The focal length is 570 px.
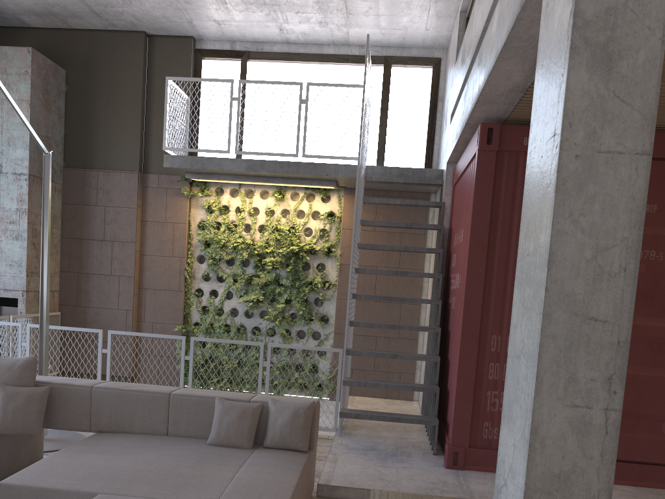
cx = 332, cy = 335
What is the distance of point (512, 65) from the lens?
382 cm

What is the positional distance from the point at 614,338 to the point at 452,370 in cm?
350

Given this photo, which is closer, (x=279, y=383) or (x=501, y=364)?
(x=501, y=364)

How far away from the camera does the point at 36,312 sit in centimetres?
805

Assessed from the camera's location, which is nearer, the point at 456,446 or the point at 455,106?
the point at 456,446

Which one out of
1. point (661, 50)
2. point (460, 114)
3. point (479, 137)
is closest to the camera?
point (661, 50)

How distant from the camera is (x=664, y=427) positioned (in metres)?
5.04

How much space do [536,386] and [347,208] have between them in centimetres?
630

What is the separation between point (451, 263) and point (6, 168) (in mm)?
6030

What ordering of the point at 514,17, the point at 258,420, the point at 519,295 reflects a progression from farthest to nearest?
the point at 258,420 > the point at 514,17 > the point at 519,295

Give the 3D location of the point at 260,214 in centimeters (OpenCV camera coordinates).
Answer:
(-107, -179, 846)

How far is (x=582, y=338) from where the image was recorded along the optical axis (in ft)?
7.14

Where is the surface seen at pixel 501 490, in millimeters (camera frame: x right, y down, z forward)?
(779, 718, 2631)

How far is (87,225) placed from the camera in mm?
8446

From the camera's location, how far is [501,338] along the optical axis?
16.8 feet

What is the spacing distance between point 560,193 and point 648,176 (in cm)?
32

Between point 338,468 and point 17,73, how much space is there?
6766mm

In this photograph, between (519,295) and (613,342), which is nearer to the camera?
(613,342)

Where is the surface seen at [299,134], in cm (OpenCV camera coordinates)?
(-43, -259, 732)

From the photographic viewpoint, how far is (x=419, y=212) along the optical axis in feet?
26.5

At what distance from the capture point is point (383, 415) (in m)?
5.66

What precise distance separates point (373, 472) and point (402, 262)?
394 centimetres

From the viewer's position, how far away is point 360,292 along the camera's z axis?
823cm
